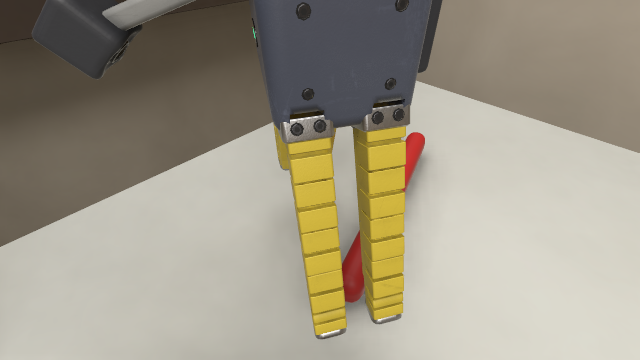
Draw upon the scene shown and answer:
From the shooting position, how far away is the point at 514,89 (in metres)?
1.018

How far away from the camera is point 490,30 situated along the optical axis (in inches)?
38.84

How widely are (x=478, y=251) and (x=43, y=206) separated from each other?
1203 mm

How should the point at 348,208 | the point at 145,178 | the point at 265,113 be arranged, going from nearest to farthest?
the point at 348,208
the point at 145,178
the point at 265,113

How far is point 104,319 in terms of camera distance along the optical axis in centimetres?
20.5

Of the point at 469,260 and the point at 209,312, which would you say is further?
the point at 469,260

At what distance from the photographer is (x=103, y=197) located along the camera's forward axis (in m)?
1.020

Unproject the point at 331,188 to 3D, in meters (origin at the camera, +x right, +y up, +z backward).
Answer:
(0.005, -0.003, -0.113)

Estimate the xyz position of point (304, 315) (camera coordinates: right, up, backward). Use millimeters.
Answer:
(-11, -97, -206)

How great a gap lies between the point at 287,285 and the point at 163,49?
0.996 meters

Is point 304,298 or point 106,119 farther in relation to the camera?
point 106,119

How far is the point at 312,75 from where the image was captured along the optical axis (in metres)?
0.090

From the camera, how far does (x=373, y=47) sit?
8.9cm

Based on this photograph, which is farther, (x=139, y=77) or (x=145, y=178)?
(x=145, y=178)

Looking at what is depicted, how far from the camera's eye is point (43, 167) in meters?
0.858

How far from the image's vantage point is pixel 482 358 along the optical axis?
0.607ft

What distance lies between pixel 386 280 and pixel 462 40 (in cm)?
119.4

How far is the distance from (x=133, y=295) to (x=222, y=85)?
1056mm

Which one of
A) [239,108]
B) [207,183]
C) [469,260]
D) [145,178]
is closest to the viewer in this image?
[469,260]

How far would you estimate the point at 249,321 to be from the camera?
203mm

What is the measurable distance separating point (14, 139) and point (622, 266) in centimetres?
122.4

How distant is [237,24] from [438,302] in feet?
3.771

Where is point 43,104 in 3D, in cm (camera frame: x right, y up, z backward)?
(-76.1, 20.8, -79.1)
